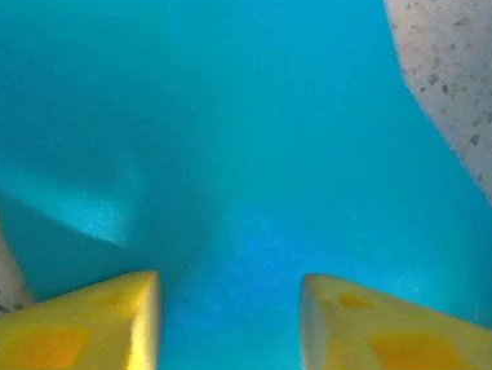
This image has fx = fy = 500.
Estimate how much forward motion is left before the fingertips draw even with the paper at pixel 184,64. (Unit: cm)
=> About 1.9 centimetres
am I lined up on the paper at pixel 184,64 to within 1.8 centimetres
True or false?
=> False
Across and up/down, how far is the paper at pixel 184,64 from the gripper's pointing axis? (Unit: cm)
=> Left by 0.9 centimetres; up by 3.9 centimetres
